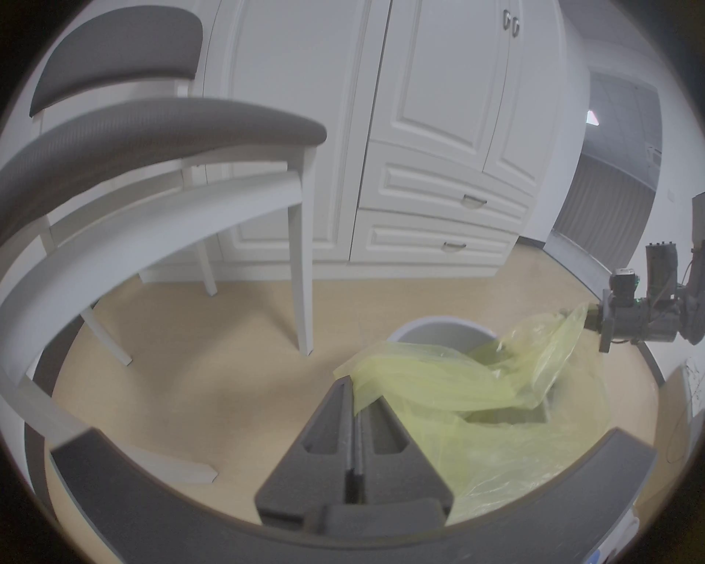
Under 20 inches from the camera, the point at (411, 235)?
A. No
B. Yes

A. No

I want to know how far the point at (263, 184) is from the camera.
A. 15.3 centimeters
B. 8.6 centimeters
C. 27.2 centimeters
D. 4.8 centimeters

A. 15.3 centimeters

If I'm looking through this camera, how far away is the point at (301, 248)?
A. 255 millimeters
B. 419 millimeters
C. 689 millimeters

A. 255 millimeters

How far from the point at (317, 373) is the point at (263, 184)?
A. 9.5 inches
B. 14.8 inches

B. 14.8 inches

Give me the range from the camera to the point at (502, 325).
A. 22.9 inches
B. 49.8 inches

A. 22.9 inches

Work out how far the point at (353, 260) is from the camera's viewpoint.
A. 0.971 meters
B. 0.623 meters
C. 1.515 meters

B. 0.623 meters

